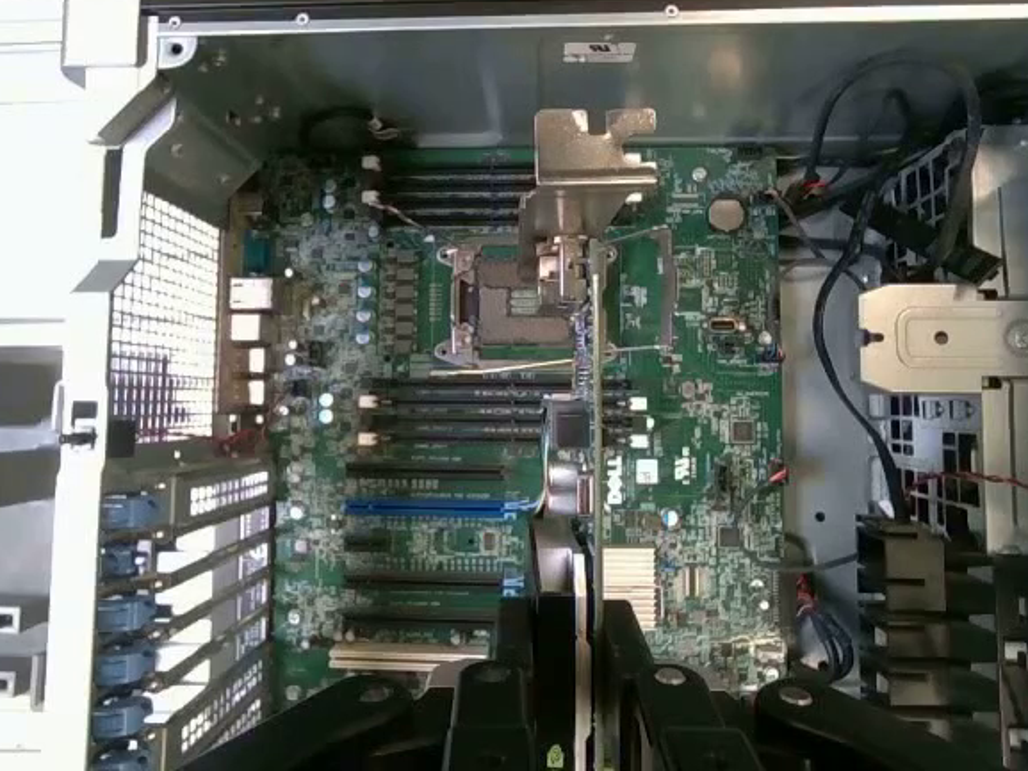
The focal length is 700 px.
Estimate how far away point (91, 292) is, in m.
0.258
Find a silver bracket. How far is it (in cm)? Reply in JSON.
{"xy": [941, 339], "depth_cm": 30.0}
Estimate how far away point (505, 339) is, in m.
0.396
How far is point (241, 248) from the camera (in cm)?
39.9
